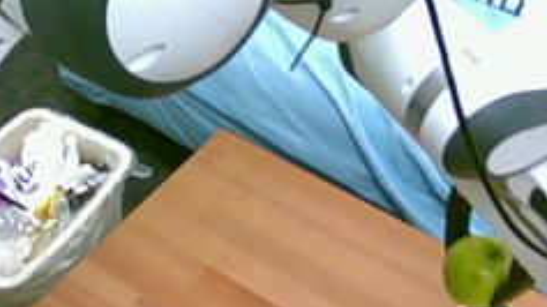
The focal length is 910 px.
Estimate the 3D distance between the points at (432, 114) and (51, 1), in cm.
39.5
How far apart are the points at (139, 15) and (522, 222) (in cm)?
56.1
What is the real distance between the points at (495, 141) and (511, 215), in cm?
18.6
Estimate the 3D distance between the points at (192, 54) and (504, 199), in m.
0.537
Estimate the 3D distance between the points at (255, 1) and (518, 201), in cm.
51.5
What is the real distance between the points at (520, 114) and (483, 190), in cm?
20.8
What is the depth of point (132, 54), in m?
0.350
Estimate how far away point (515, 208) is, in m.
0.790
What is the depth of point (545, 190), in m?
0.721
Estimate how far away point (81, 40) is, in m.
0.345
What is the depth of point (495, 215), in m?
0.819
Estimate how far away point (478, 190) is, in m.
0.833
